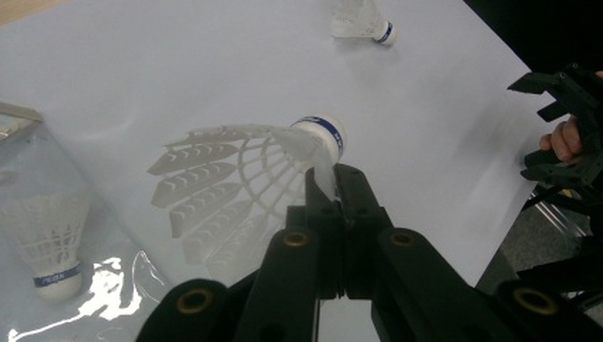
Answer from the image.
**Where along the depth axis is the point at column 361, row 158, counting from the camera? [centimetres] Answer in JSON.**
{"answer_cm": 34.6}

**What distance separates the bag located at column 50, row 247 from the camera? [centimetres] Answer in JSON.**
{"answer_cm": 22.1}

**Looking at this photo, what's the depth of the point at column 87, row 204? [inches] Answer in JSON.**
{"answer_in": 9.3}

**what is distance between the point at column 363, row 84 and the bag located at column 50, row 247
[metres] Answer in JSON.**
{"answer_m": 0.340}

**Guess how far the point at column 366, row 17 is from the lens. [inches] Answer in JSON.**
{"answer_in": 14.3}

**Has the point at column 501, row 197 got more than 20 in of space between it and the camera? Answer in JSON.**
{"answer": false}

